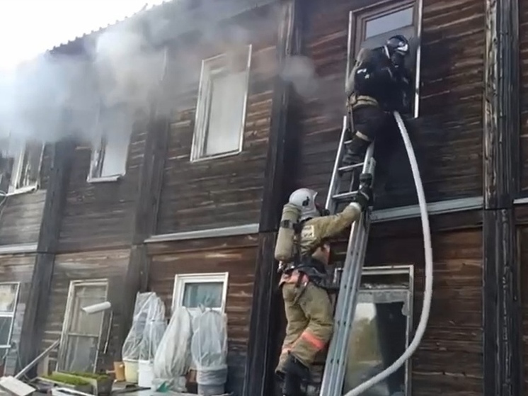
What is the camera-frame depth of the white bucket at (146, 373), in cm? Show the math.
Opposite edges: (146, 360), (145, 387)
Real size across the view ≈ 28.5 cm
Apparent size = √((146 - 145)² + (387 - 360)²) = 27 px
Focal length ≈ 640 px
Distance from the camera = focal length · real size / apparent size = 640 · 28.5 / 27 = 675.6 cm
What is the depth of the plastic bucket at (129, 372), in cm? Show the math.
Opposite edges: (130, 359), (130, 382)
Real size across the view ≈ 25.6 cm
Apparent size = 382 - 359 = 23 px
Distance from the camera = focal length · real size / apparent size = 640 · 25.6 / 23 = 712.3 cm
